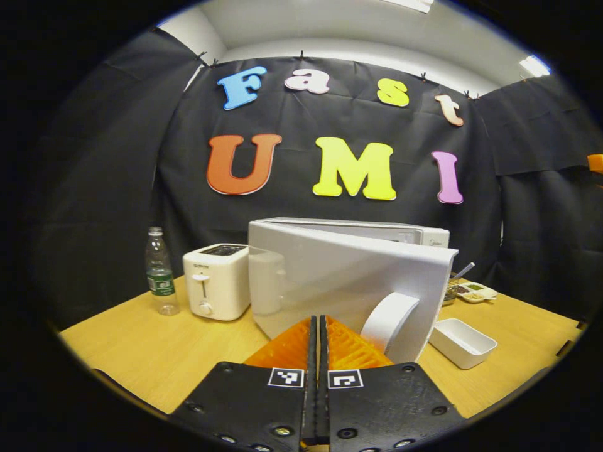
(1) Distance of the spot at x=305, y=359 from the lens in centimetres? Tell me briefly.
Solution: The depth is 8 centimetres.
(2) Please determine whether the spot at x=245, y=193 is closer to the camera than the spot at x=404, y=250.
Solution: no
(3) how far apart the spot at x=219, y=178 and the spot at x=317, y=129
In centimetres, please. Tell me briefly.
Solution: I get 45 centimetres.
